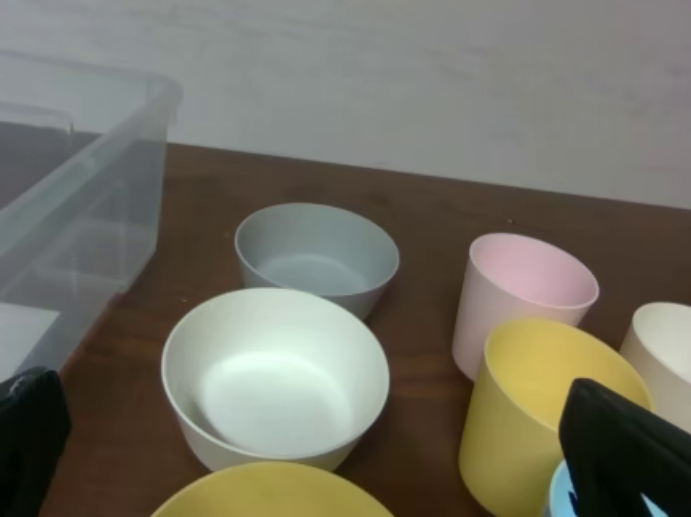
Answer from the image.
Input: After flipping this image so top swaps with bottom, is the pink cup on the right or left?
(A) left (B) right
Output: (B) right
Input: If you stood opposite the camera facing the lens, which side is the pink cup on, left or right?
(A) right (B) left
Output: (B) left
